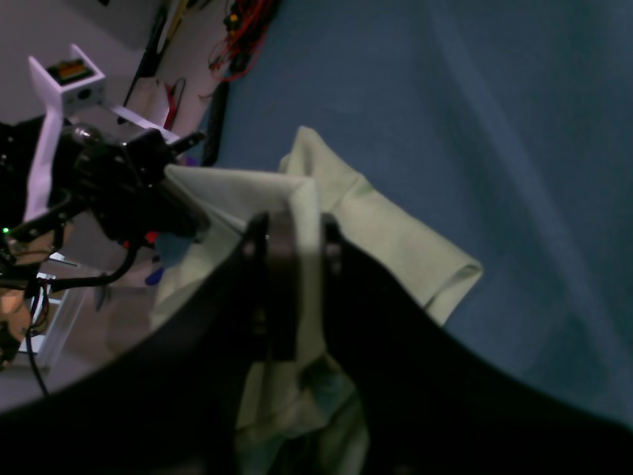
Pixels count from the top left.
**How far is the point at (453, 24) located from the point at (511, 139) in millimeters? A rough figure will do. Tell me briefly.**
Estimated: 92 mm.

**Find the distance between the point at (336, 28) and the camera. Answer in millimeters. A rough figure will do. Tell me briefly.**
Close to 308 mm.

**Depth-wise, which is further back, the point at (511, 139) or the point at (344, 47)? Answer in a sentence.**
My answer is the point at (344, 47).

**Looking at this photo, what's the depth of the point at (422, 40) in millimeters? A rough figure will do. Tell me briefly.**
About 230 mm.

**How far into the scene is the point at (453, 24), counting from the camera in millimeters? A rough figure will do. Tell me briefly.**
Roughly 216 mm.

